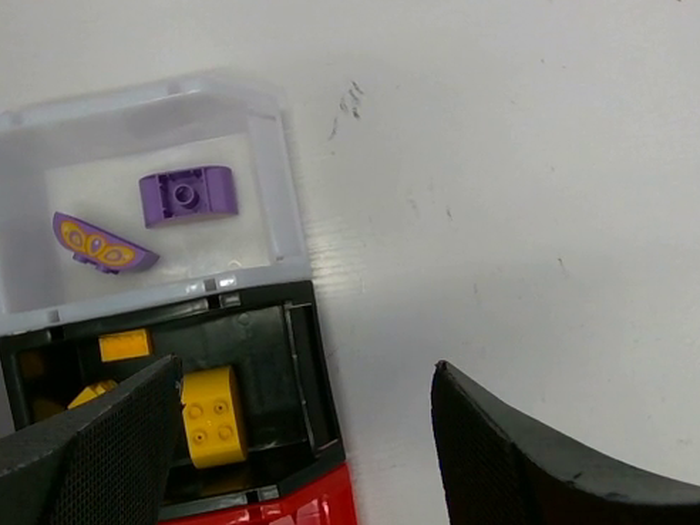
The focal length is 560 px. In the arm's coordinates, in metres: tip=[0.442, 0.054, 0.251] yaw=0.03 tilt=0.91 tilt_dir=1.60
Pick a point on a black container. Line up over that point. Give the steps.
Black container: at (261, 332)
Going straight down, the gripper lands at: (317, 339)
Gap right in the picture ≈ -0.040 m
Gap up in the picture ≈ 0.003 m
Picture right, in the arm's axes = (cos(yaw), sin(yaw)) = (cos(0.03), sin(0.03)) = (1.000, 0.030)
Picture up, in the arm's axes = (-sin(yaw), cos(yaw)) = (-0.030, 1.000)
Move = gap right × picture right + gap up × picture up = -0.040 × (1.000, 0.030) + 0.003 × (-0.030, 1.000) = (-0.040, 0.002) m
Target = tip + move = (0.442, 0.054) + (-0.040, 0.002) = (0.402, 0.056) m
Length of the move = √((-0.040)² + 0.002²) = 0.040 m
Lined up before moving (within 0.02 m)? 0.040 ≥ 0.02, so no
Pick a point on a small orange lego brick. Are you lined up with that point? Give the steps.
Small orange lego brick: at (131, 343)
Going straight down, the gripper lands at: (317, 339)
Gap right in the picture ≈ -0.126 m
Gap up in the picture ≈ -0.005 m
Picture right, in the arm's axes = (cos(yaw), sin(yaw)) = (cos(0.03), sin(0.03)) = (1.000, 0.030)
Picture up, in the arm's axes = (-sin(yaw), cos(yaw)) = (-0.030, 1.000)
Move = gap right × picture right + gap up × picture up = -0.126 × (1.000, 0.030) + (-0.005) × (-0.030, 1.000) = (-0.126, -0.009) m
Target = tip + move = (0.442, 0.054) + (-0.126, -0.009) = (0.316, 0.045) m
Length of the move = √((-0.126)² + (-0.009)²) = 0.126 m
Lined up (within 0.02 m)? 0.126 ≥ 0.02, so no
